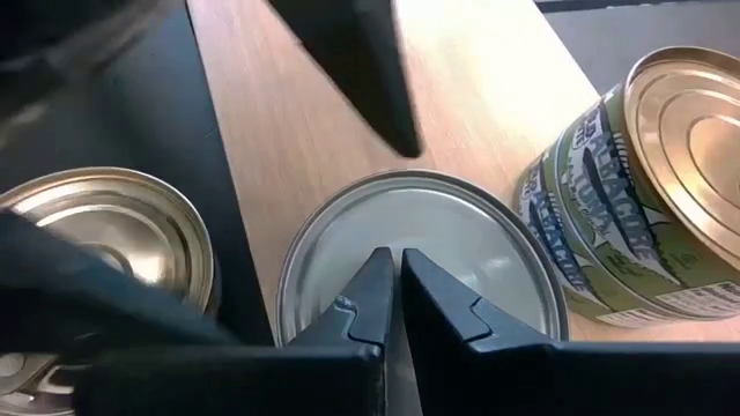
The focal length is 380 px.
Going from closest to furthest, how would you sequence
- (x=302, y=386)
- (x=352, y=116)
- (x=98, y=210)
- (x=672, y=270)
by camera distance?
(x=302, y=386)
(x=672, y=270)
(x=98, y=210)
(x=352, y=116)

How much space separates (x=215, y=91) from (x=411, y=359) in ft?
0.46

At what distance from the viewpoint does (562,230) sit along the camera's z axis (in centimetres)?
13.2

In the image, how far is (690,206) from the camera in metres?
0.10

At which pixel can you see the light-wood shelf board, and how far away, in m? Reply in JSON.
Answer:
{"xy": [486, 93], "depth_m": 0.196}

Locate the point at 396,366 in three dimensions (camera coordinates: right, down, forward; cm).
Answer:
(0.7, 4.1, 9.7)

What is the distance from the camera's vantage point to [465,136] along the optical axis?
0.601 ft

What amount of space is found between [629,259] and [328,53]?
10.8cm

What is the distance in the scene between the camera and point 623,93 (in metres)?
0.11

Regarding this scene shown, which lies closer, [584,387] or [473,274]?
[584,387]

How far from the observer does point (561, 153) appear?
138 millimetres

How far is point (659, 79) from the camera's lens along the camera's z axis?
112 mm

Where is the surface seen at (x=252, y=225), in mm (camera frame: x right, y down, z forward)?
(-46, 7, 148)

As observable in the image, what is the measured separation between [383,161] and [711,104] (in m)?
0.11

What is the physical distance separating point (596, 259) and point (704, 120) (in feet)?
0.17

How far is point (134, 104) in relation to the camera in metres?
0.17

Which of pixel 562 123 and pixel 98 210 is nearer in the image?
pixel 98 210

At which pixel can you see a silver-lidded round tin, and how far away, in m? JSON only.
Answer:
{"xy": [451, 231], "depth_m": 0.116}

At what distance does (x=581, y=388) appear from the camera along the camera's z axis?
0.04 m
